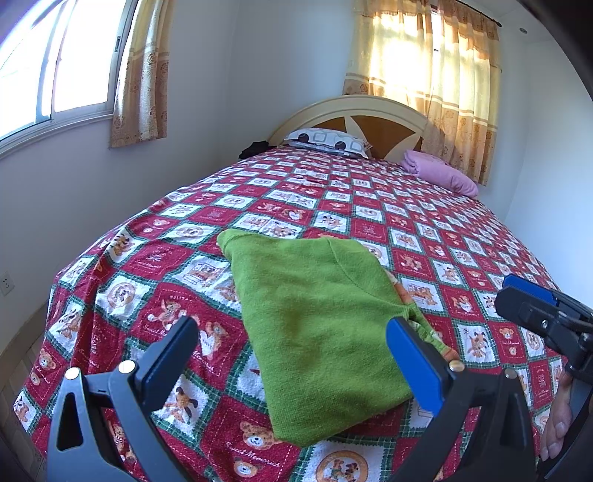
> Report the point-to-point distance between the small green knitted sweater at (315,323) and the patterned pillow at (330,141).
Roughly 1536 mm.
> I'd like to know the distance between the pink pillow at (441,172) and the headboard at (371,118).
Approximately 759 mm.
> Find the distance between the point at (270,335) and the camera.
194 mm from the camera.
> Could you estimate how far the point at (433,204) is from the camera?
Depth: 811 mm.
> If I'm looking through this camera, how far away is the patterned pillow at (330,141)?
Maybe 1462 mm.
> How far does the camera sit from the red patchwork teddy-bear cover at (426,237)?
Its depth is about 532 mm.
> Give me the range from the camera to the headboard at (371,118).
It's roughly 1566 mm from the lens.
